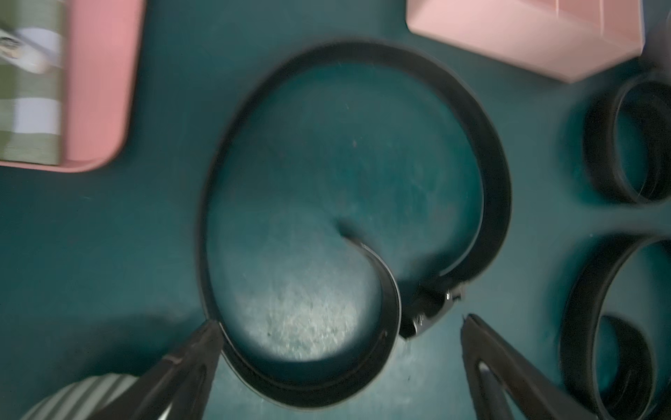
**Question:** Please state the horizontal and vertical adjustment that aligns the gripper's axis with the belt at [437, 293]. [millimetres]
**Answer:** Right by 100 mm, down by 85 mm

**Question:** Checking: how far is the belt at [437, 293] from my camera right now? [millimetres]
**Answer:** 226 mm

